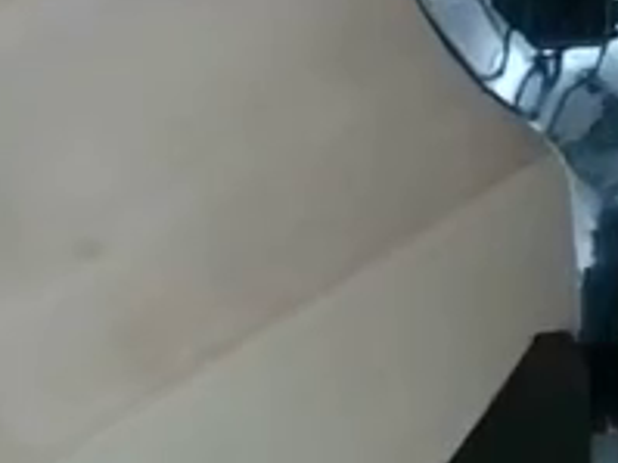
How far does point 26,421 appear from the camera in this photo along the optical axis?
13.6cm

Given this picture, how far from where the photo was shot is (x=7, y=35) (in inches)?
4.86

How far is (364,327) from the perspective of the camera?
0.383ft

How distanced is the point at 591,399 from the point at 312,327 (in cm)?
3.9

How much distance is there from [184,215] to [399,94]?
1.17 inches

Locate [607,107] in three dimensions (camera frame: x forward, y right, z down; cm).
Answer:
(9.4, 2.9, -1.2)

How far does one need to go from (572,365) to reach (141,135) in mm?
57

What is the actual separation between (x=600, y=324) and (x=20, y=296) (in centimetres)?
7.1

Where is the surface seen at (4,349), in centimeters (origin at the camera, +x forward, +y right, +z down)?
(13.5, -3.7, 1.4)

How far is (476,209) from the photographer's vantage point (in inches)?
4.28

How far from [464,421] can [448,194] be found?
27 mm

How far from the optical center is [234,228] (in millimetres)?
120

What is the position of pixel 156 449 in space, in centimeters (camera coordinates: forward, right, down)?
(13.1, -1.8, 2.7)

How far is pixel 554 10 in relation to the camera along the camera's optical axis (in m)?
0.09

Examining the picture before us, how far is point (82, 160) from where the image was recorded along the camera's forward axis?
0.12m

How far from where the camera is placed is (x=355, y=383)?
0.12 meters

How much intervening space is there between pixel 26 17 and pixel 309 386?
0.176ft

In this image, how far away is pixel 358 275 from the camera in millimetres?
115
